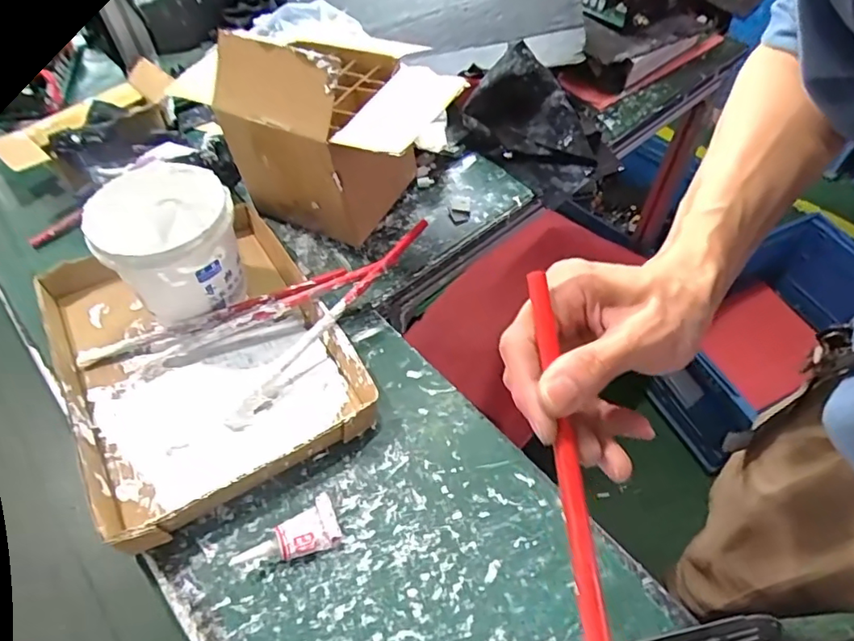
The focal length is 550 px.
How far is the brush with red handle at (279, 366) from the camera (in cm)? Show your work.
Opposite edges: (420, 221), (231, 429)
True span ≈ 26.7 cm
Apparent span = √((420 - 231)² + (429 - 221)²) = 281 px
Depth = focal length × true span / apparent span = 550 × 26.7 / 281 = 52.3 cm
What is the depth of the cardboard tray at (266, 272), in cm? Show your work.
Opposite edges: (84, 491), (358, 354)
True span ≈ 28.7 cm
Apparent span = √((358 - 84)² + (491 - 354)²) = 306 px
Depth = focal length × true span / apparent span = 550 × 28.7 / 306 = 51.6 cm
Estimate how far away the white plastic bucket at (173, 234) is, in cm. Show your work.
Opposite edges: (141, 166), (193, 317)
True span ≈ 15.2 cm
Apparent span = √((193 - 141)² + (317 - 166)²) = 160 px
Depth = focal length × true span / apparent span = 550 × 15.2 / 160 = 52.2 cm
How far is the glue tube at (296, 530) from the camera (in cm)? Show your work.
Opposite edges: (229, 565), (327, 493)
True span ≈ 9.4 cm
Apparent span = √((327 - 229)² + (565 - 493)²) = 122 px
Depth = focal length × true span / apparent span = 550 × 9.4 / 122 = 42.4 cm
